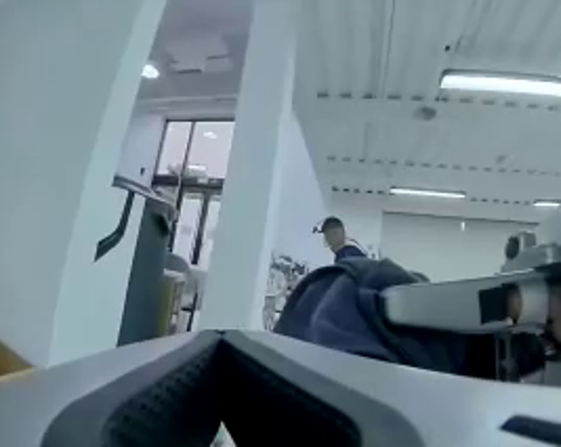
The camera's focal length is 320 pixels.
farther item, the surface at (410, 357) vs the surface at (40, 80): surface at (40, 80)
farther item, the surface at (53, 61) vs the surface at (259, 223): surface at (259, 223)
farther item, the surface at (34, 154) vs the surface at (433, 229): surface at (433, 229)
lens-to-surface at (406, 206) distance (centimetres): 519.0
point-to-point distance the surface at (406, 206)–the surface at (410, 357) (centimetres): 538.7
